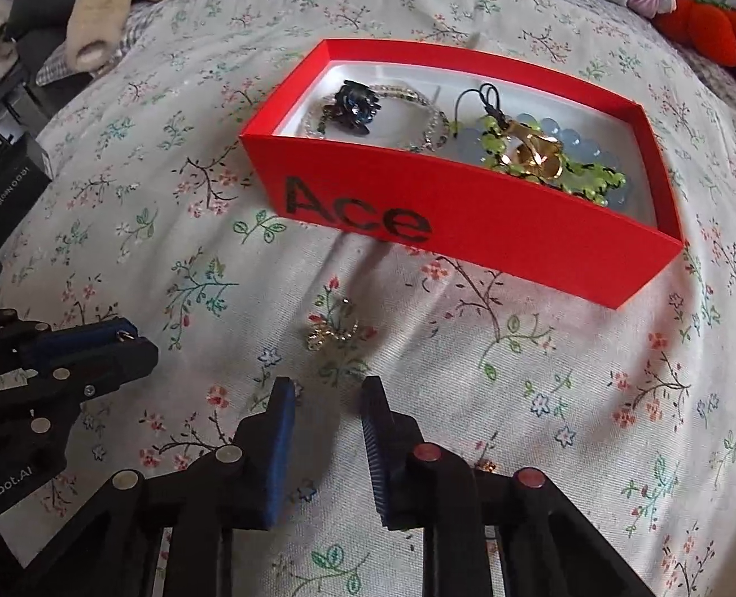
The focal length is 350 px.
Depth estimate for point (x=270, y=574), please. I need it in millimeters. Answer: It's 93 mm away.
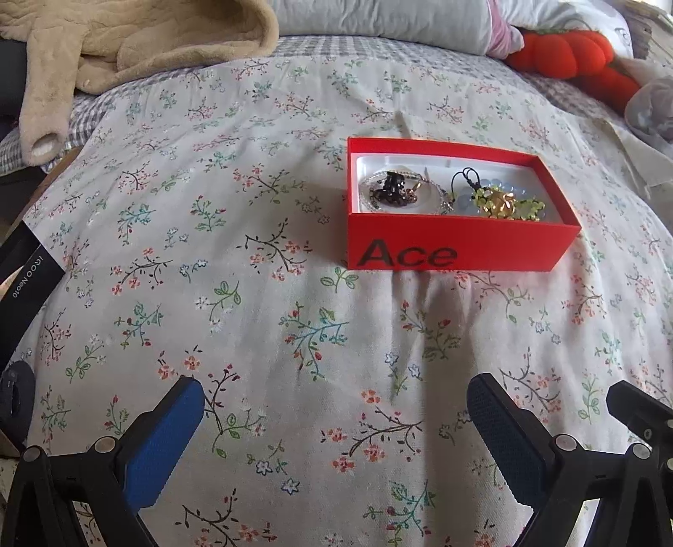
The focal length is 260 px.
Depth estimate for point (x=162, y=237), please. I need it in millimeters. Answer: It's 244 mm away.
